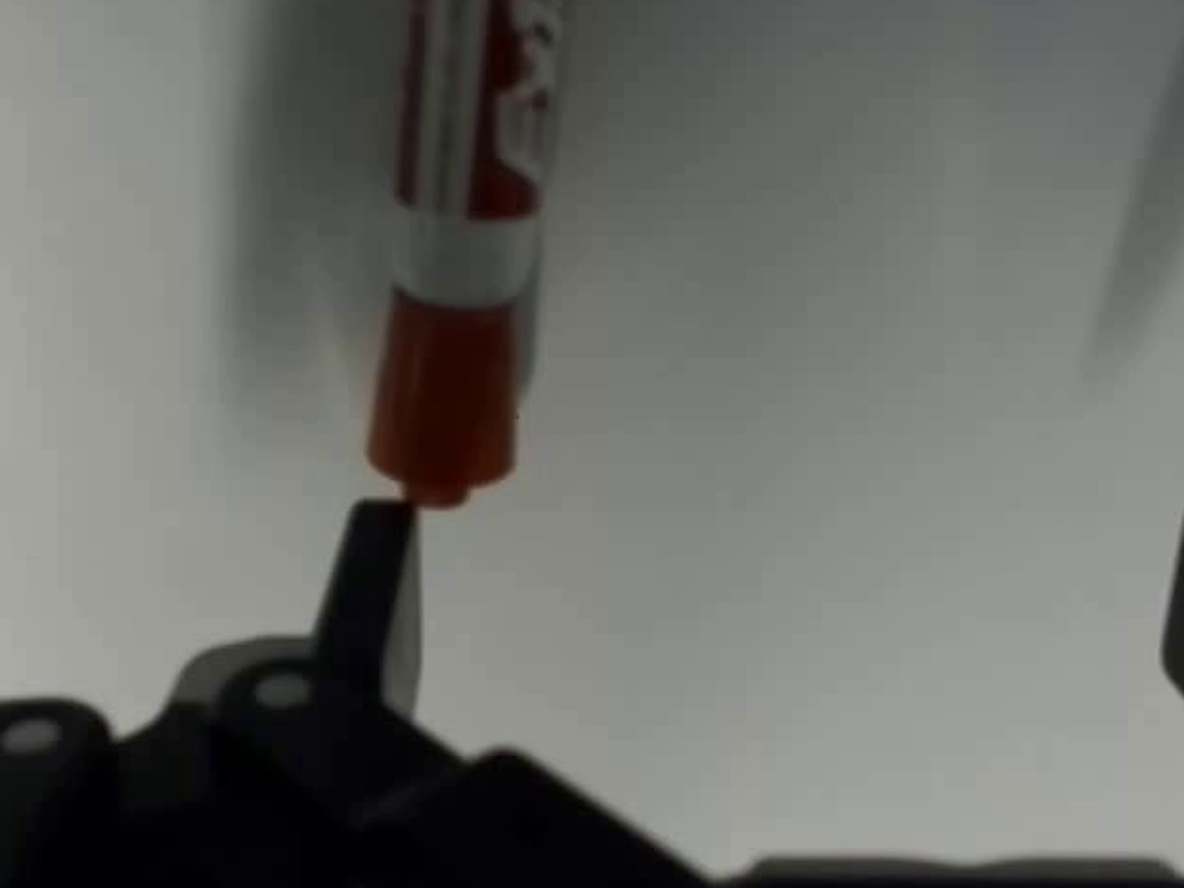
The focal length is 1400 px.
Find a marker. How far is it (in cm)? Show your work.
Position in the image: (486, 133)
Endpoints: (404, 93), (554, 106)
Apparent size = √((554 − 404)² + (106 − 93)²) = 151 px
True size ≈ 1.8 cm
Depth = focal length × true size ÷ apparent size = 1400 × 1.8 ÷ 151 = 16.7 cm
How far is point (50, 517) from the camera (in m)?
0.180
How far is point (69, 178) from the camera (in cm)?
16.4
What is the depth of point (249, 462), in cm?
18.4
